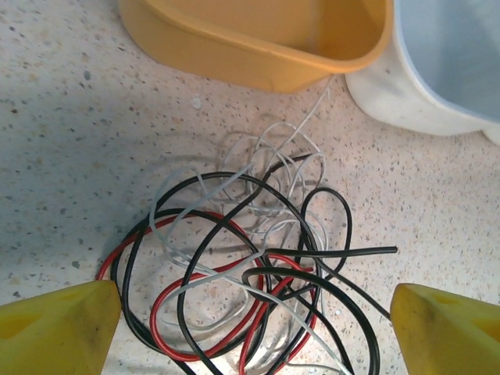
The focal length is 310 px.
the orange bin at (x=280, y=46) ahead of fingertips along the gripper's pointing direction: 9.4 centimetres
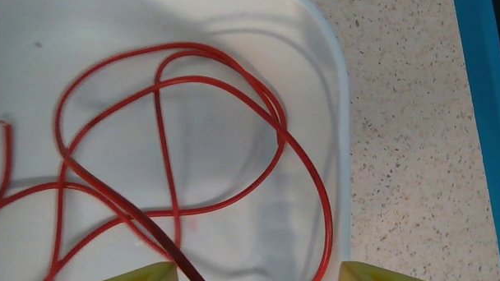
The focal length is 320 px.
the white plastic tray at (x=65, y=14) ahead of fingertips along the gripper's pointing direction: 9.9 centimetres
